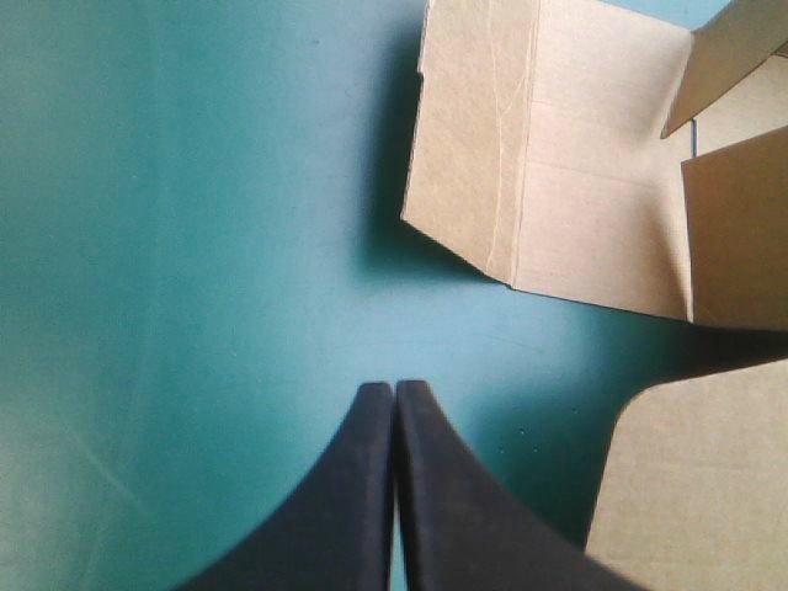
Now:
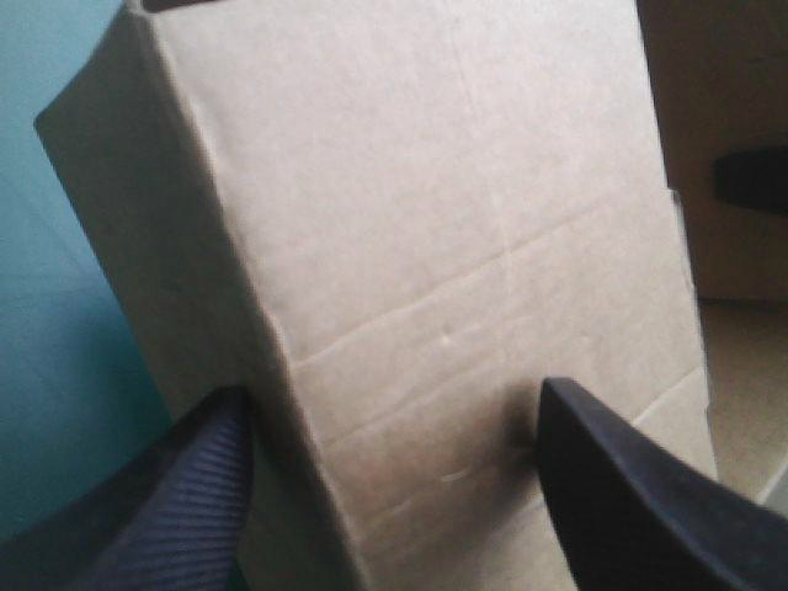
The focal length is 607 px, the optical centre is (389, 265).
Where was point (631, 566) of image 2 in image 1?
on the gripper
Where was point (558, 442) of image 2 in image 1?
on the gripper
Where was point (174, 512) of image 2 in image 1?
on the gripper
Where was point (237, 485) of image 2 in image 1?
on the gripper
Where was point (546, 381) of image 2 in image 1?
on the gripper
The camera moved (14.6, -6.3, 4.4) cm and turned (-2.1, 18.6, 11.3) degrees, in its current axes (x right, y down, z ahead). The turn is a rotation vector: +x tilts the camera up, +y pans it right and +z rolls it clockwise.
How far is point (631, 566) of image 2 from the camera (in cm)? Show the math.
Same point in image 1: it moves with the camera, so can't triangulate
Depth by eye: about 7.9 cm
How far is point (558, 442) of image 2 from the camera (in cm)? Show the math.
Same point in image 1: it moves with the camera, so can't triangulate
Depth by eye: about 10.7 cm
